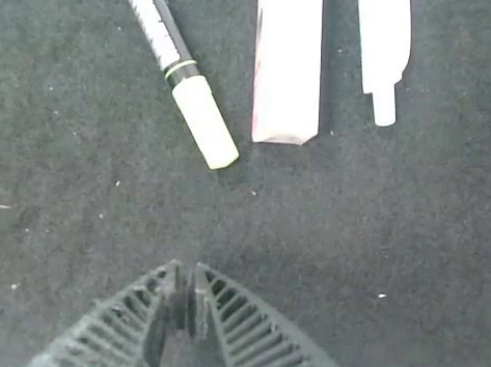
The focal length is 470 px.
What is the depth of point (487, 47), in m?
0.143
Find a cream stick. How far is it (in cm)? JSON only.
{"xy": [289, 52], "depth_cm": 12.9}
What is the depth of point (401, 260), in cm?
14.1
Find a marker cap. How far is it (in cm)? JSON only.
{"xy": [206, 122], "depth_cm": 13.5}
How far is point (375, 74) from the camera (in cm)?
14.2
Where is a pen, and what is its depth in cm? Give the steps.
Pixel: (384, 37)
Opposite edges: (360, 46), (410, 44)
Size in the image = sqrt((410 - 360)^2 + (46 - 44)^2) = 50 px
Real size ≈ 1.5 cm
Distance from the camera = focal length * real size / size in the image = 470 * 1.5 / 50 = 14.1 cm
